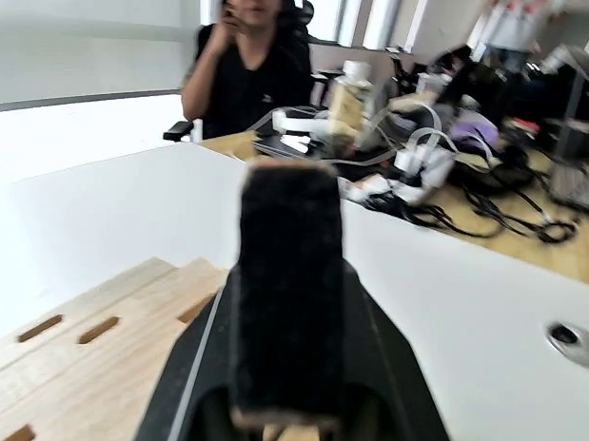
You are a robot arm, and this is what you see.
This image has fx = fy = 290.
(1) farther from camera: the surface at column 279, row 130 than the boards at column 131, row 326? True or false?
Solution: True
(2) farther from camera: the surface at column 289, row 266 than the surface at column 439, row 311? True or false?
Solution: False
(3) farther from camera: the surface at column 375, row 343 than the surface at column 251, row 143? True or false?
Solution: False
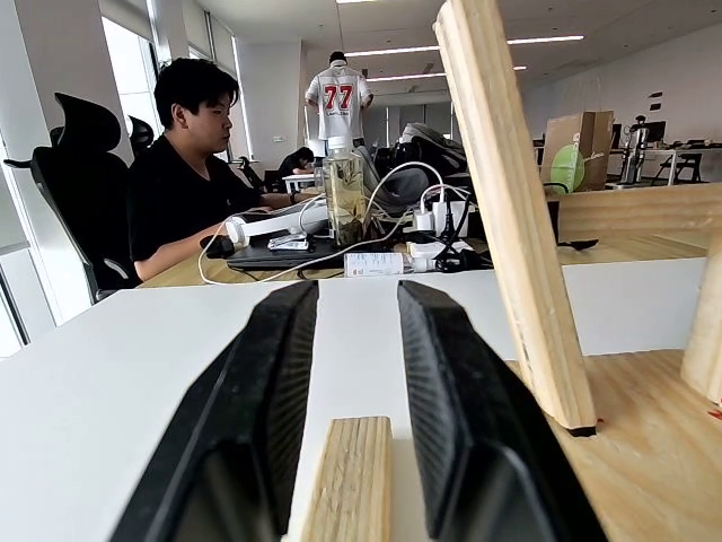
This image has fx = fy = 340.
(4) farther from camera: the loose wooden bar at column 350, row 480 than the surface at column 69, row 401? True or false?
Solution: False
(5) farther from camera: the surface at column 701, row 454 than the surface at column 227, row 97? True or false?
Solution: False
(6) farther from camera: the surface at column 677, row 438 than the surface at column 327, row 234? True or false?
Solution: False
